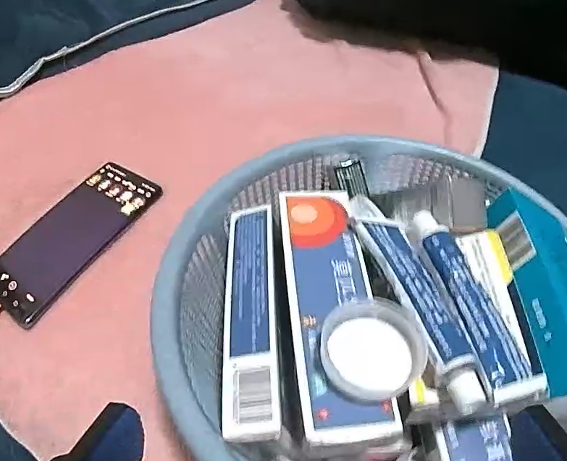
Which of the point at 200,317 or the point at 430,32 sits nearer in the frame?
the point at 200,317

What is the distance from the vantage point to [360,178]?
27.1 cm

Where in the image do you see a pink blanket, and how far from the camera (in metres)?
(203, 90), 0.487 metres

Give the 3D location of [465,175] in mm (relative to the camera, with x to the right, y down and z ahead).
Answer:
(122, -39, 283)

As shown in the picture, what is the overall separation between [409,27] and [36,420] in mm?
662

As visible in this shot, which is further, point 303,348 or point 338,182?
point 338,182

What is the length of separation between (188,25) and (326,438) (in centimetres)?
64.6

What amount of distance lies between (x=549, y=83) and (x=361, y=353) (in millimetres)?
652

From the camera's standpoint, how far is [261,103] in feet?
1.557

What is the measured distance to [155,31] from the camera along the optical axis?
582mm

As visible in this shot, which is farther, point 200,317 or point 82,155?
point 82,155

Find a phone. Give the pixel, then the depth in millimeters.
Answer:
(71,243), 315 millimeters

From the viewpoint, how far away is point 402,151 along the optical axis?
293 millimetres

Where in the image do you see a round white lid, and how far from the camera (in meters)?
(374, 351), 0.168 meters

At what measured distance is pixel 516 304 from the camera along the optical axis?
0.191m

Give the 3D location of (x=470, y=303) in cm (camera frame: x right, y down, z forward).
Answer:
(7.8, 3.0, 17.4)

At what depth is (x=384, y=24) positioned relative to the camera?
61.7 cm

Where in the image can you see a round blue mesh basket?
[189,351]

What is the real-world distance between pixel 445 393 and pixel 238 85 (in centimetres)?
43.4

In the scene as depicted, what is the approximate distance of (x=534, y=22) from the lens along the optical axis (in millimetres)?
511

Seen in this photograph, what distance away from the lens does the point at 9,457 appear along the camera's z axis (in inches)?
10.29
